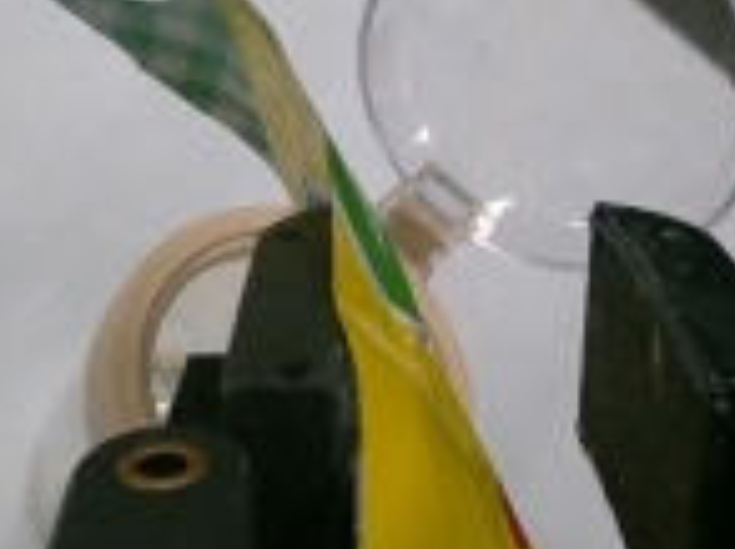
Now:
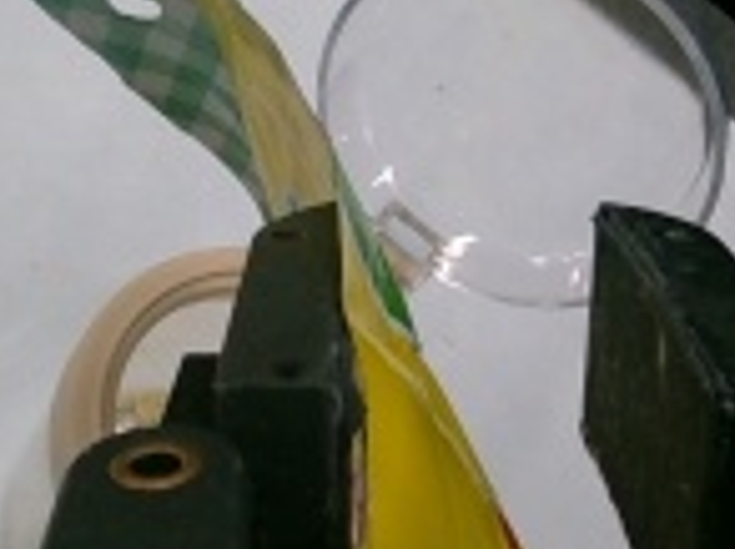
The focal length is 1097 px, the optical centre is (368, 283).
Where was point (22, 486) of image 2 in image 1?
[54, 443]
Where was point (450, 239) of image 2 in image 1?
[487, 202]
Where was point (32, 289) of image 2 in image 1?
[60, 252]
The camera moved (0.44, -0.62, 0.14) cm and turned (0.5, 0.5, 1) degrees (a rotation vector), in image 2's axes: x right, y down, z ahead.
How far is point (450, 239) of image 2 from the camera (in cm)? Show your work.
Match in image 1: (487, 202)
Lens distortion: small
Without the rotation = (487, 202) rotated by (-0.5, -0.5, -1) degrees = (476, 210)
Disparity in y = 210 - 239 = -29 px
Pixels from centre = 210 - 283 = -73 px
Depth = (focal length * move down - pixels from centre * move ahead) / disparity = (1097 * (-0.62) - (-73) * 0.14) / (-29) = (-680.14 - (-10.22)) / (-29) = -669.92 / (-29) = 23.1 cm
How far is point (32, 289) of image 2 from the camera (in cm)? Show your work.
Match in image 1: (60, 252)
Lens distortion: small
Without the rotation = (60, 252) rotated by (-0.5, -0.5, -1) degrees = (49, 267)
Disparity in y = 267 - 289 = -22 px
Pixels from centre = 267 - 283 = -16 px
Depth = (focal length * move down - pixels from centre * move ahead) / disparity = (1097 * (-0.62) - (-16) * 0.14) / (-22) = (-680.14 - (-2.24)) / (-22) = -677.9 / (-22) = 30.8 cm
